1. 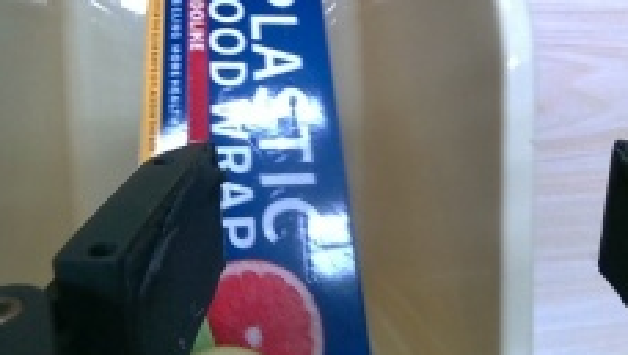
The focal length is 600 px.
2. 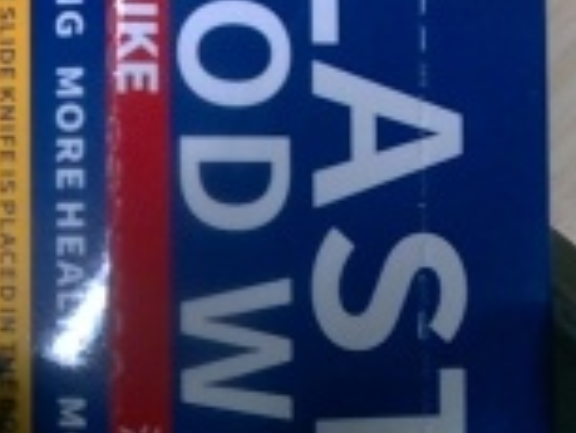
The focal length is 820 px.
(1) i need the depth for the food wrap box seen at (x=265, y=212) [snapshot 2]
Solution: 0.064 m
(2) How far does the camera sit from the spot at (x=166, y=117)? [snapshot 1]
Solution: 0.157 m
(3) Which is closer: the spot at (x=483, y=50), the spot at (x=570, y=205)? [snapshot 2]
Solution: The spot at (x=483, y=50)
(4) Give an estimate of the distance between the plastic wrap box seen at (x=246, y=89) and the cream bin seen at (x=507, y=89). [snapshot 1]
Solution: 0.069 m
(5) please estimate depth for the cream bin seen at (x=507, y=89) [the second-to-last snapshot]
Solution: 0.152 m
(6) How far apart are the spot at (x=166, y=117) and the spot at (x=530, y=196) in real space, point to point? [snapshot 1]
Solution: 0.098 m
